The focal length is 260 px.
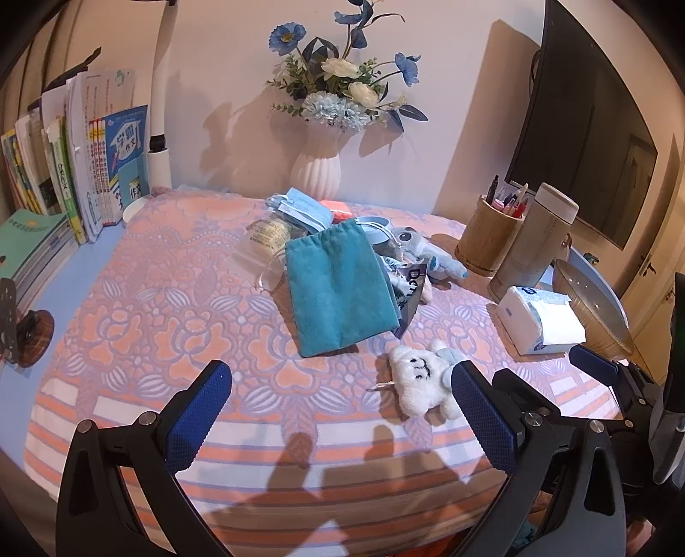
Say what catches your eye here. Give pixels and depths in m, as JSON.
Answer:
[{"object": "plush", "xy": [421, 379], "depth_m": 0.202}, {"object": "teal drawstring pouch", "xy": [338, 291], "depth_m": 0.250}, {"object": "patterned pink cloth", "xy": [171, 326], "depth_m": 0.217}]

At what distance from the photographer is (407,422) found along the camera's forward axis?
7.83 inches

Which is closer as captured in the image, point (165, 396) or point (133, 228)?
point (165, 396)

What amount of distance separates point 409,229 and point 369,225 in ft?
0.191

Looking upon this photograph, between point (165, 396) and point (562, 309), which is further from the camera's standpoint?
point (562, 309)

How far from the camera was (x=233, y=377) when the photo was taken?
20.0 centimetres

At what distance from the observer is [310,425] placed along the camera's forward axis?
184mm

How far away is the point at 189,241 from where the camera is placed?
315 millimetres

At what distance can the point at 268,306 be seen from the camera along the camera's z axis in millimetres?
267

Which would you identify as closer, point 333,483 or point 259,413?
point 333,483

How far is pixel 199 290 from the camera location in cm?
26.0

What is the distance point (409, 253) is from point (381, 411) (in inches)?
8.15

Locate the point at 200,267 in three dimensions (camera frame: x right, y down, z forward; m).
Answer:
(-0.169, -0.023, 0.286)

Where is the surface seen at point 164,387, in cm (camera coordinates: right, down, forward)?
(-14.6, 8.4, 17.2)

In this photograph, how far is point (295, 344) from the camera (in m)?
0.241

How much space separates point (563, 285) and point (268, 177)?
0.594 m

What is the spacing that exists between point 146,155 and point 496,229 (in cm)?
61.8

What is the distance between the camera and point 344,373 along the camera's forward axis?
0.747ft
